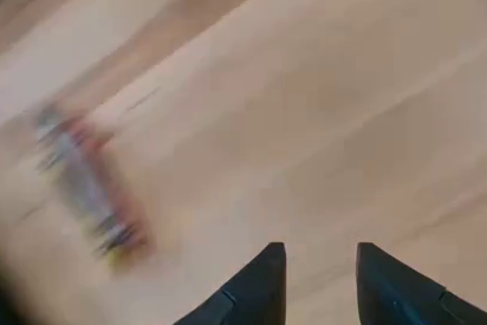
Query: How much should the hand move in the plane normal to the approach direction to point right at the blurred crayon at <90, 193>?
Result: Go 13.1 centimeters left and 2.2 centimeters down.
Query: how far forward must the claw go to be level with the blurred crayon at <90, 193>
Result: Estimated 12.1 centimeters.
